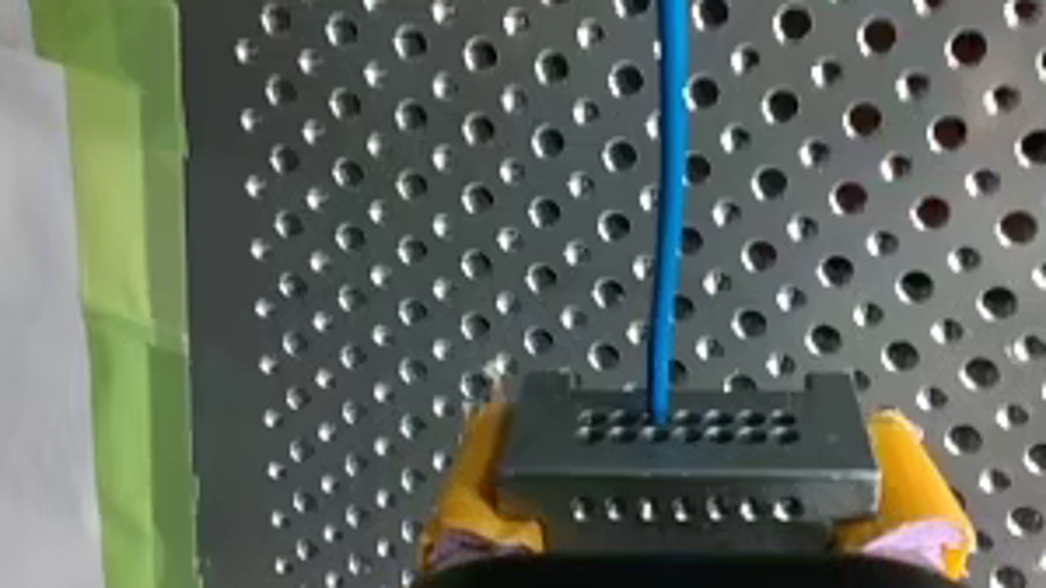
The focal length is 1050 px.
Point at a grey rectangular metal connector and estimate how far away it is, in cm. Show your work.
Location: (743, 477)
Opposite edges: (502, 462), (872, 462)
Apparent span = 872 - 502 = 370 px
Physical span ≈ 4.1 cm
Depth = focal length × physical span / apparent span = 1050 × 4.1 / 370 = 11.6 cm
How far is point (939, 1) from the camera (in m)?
0.241
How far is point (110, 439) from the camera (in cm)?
37.2
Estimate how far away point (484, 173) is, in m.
0.288
